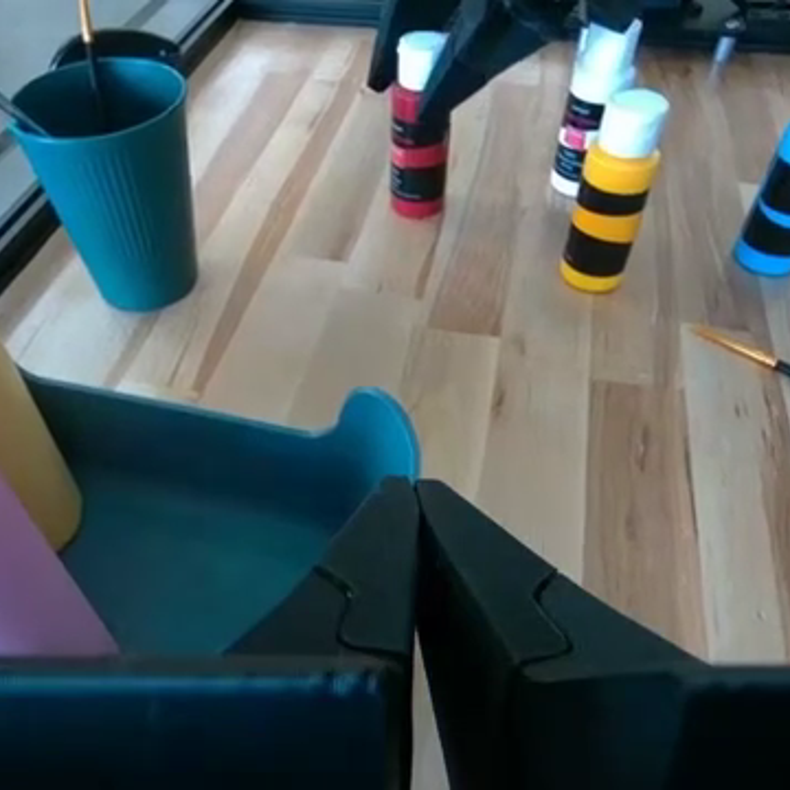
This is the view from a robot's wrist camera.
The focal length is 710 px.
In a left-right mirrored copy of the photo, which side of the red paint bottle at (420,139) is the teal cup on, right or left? right
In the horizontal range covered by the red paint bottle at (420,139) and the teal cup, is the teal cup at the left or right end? left
